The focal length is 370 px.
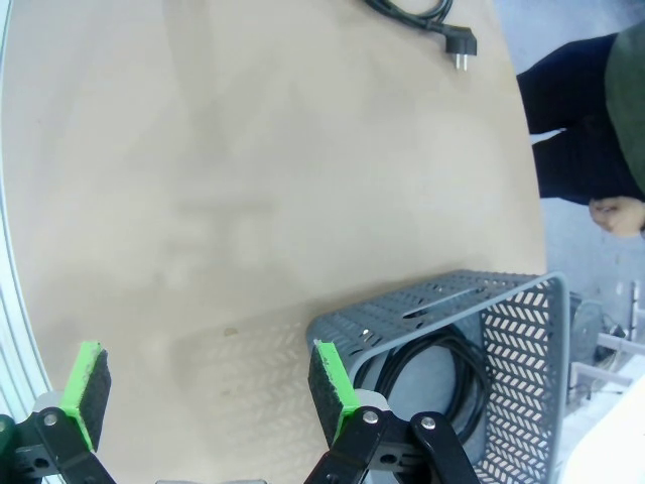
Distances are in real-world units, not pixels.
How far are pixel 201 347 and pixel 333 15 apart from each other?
342 mm

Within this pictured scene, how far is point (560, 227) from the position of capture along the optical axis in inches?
56.24

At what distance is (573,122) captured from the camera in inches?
23.08

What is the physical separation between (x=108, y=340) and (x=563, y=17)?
2.472 m

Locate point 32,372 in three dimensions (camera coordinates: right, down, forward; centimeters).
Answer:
(-27.7, 11.8, 25.8)

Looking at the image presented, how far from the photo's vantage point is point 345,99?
32.6 centimetres

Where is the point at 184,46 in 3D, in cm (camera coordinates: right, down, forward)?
(-12.5, -18.3, 28.2)

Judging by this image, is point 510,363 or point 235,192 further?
point 510,363

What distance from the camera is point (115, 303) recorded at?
0.281m

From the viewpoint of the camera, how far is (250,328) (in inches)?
12.46

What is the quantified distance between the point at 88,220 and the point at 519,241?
45.7 centimetres

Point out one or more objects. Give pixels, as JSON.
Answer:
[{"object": "grey basket", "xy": [443, 303]}]

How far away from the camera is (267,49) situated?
303mm

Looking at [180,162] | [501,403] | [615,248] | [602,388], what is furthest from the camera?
[615,248]

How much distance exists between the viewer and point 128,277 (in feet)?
0.930

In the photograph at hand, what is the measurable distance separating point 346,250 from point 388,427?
0.247 m

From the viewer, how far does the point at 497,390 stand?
38.2cm

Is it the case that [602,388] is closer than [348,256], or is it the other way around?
[348,256]
